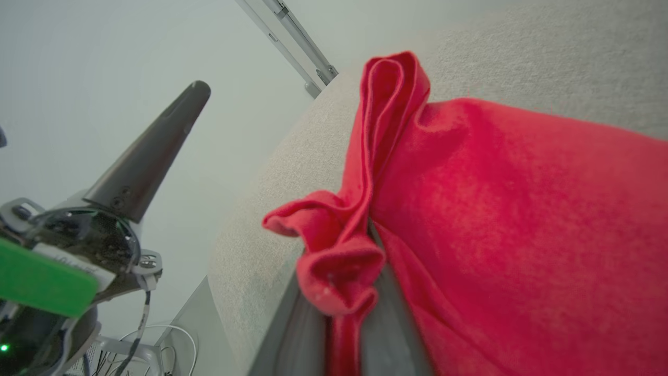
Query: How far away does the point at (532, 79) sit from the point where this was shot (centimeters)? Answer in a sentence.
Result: The camera is separated from the point at (532, 79) by 19.6 cm.
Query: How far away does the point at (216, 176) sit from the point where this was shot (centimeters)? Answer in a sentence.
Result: The camera is separated from the point at (216, 176) by 88.1 cm.
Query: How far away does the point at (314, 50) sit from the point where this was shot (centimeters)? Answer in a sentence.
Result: The camera is separated from the point at (314, 50) by 104.9 cm.
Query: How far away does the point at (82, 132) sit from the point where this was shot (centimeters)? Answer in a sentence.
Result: The camera is separated from the point at (82, 132) by 68.8 cm.
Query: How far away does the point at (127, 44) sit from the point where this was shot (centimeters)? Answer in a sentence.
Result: The camera is separated from the point at (127, 44) by 67.1 cm.
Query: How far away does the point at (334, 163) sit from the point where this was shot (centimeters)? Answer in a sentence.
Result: The camera is separated from the point at (334, 163) by 29.9 cm.
